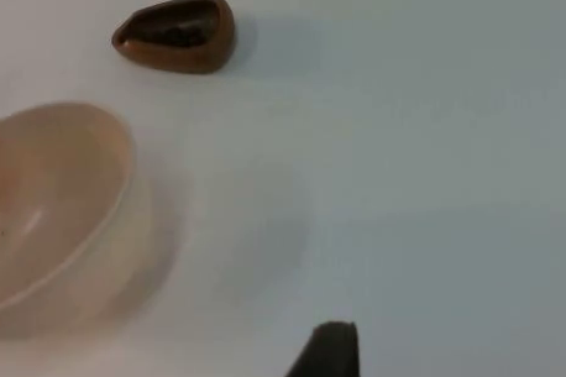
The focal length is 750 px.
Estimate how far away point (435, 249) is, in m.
0.467
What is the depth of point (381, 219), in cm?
48.5
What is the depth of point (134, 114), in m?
0.563
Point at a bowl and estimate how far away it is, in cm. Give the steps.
Position in the image: (72, 190)
Edges: (73, 103), (73, 321)
Size in pixels = 321 − 103 = 218 px
True size ≈ 13.1 cm
Depth = focal length × true size / size in pixels = 750 × 13.1 / 218 = 45.1 cm
